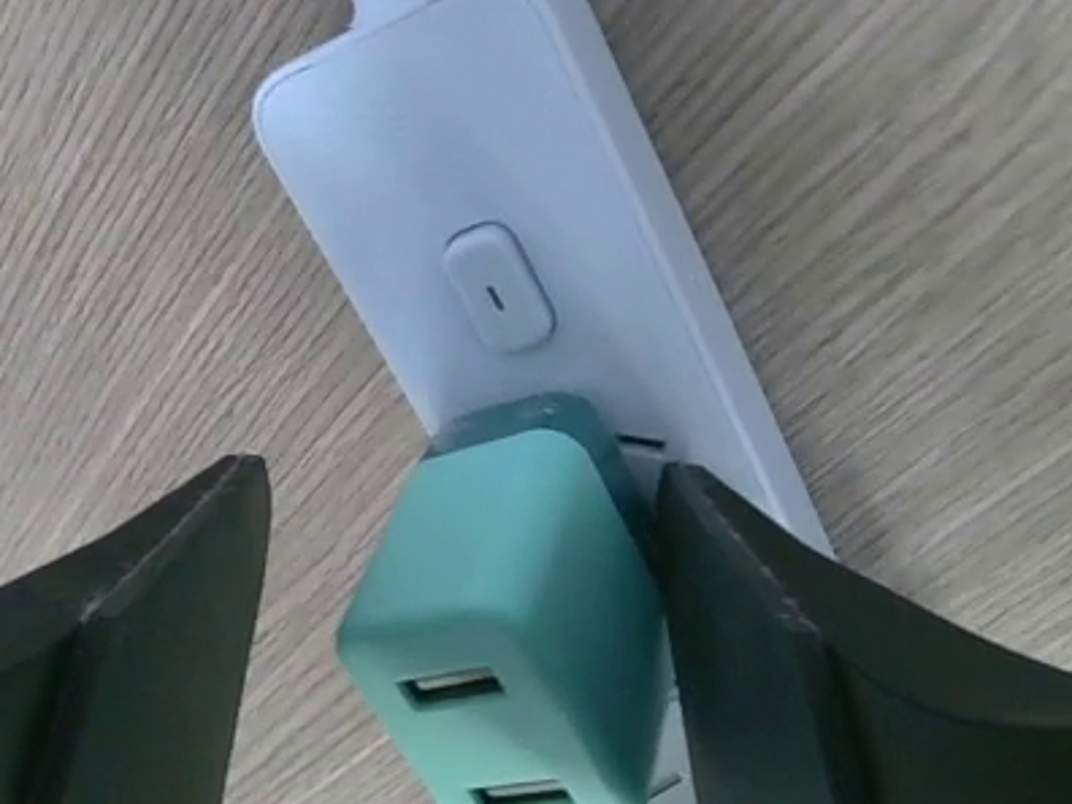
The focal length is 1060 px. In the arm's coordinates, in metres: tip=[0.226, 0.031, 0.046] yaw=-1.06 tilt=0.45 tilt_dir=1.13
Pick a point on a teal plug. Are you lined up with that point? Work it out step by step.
Teal plug: at (502, 637)
Going straight down, the gripper lands at: (458, 486)
Gap right in the image ≈ 0.015 m
Gap up in the image ≈ 0.006 m (as if seen from straight overhead; perspective puts the point's pixel below the landing spot)
Image right, in the arm's axes = (cos(yaw), sin(yaw)) = (cos(-1.06), sin(-1.06)) = (0.489, -0.872)
Image up, in the arm's axes = (-sin(yaw), cos(yaw)) = (0.872, 0.489)
Move = gap right · image right + gap up · image up = 0.015 · (0.489, -0.872) + 0.006 · (0.872, 0.489) = (0.013, -0.010) m
New position = tip + move = (0.226, 0.031) + (0.013, -0.010) = (0.239, 0.021) m
Distance to move = √(0.013² + (-0.010)²) = 0.016 m
Lined up (within 0.02 m)? 0.016 < 0.02, so yes
